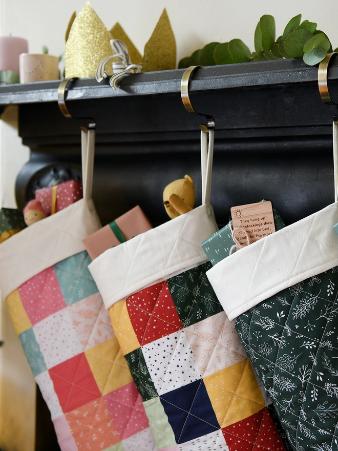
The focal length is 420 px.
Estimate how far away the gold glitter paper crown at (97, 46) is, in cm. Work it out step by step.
Opposite edges: (65, 40), (175, 40)
Real size: about 22.5 cm
Size in pixels = 175 - 65 = 110 px
Depth = focal length * real size / size in pixels = 420 * 22.5 / 110 = 85.9 cm
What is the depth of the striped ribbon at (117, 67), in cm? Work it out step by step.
Opposite edges: (119, 40), (99, 82)
Real size: about 8.8 cm
Size in pixels = sqrt((119 - 99)^2 + (82 - 40)^2) = 47 px
Depth = focal length * real size / size in pixels = 420 * 8.8 / 47 = 78.6 cm
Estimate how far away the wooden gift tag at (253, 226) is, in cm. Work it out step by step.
Opposite edges: (232, 227), (274, 220)
Real size: about 6.8 cm
Size in pixels = sqrt((274 - 232)^2 + (227 - 220)^2) = 43 px
Depth = focal length * real size / size in pixels = 420 * 6.8 / 43 = 66.4 cm
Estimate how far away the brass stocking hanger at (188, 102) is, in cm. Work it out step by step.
Opposite edges: (193, 65), (208, 129)
Real size: about 10.9 cm
Size in pixels = sqrt((208 - 193)^2 + (129 - 65)^2) = 66 px
Depth = focal length * real size / size in pixels = 420 * 10.9 / 66 = 69.4 cm
